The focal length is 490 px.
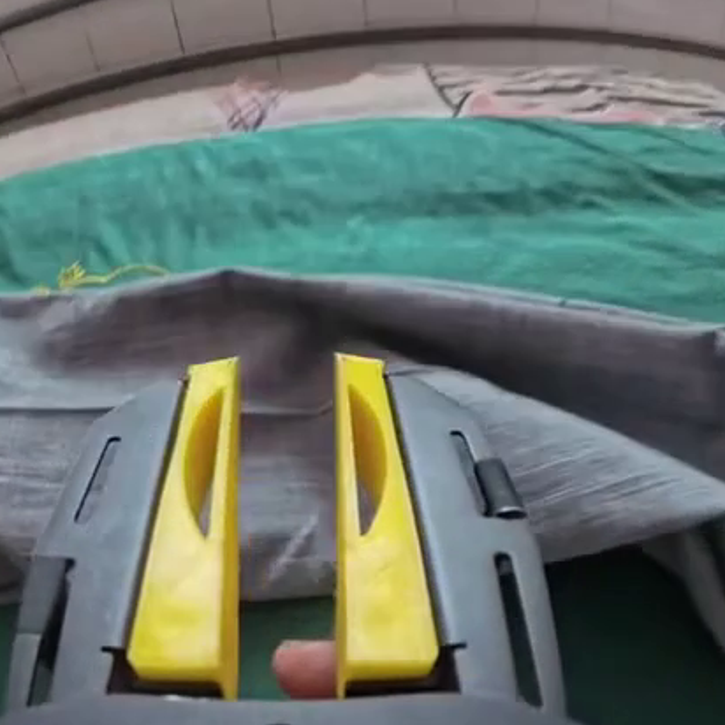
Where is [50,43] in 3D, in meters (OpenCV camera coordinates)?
(-0.727, -0.795, 0.909)

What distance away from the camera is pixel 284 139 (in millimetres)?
507

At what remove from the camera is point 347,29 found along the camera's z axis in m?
1.066

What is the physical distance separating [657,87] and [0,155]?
3.540ft

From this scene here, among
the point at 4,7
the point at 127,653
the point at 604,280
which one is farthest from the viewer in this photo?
the point at 4,7

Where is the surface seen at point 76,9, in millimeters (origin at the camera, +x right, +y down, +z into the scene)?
(-634, -843, 868)

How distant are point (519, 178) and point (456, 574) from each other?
1.545ft

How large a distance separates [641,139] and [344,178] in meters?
0.376

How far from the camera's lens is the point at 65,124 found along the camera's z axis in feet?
2.173

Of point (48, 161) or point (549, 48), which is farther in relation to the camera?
point (549, 48)

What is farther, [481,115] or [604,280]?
[481,115]

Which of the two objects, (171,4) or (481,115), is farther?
(171,4)

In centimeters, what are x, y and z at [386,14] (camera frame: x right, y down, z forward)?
(8.4, -84.3, 105.4)

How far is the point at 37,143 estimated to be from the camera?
0.623m

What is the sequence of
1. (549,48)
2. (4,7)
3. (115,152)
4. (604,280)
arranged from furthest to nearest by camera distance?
(549,48) → (4,7) → (115,152) → (604,280)

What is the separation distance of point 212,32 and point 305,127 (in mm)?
767

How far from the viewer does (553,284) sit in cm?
38.0

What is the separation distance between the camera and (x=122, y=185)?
0.473 m

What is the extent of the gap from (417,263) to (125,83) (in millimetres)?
1098

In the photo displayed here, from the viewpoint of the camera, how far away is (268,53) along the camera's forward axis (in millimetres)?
1074

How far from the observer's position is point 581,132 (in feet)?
1.719

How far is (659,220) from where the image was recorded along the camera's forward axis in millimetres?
443

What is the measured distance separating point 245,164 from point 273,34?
2.677 feet
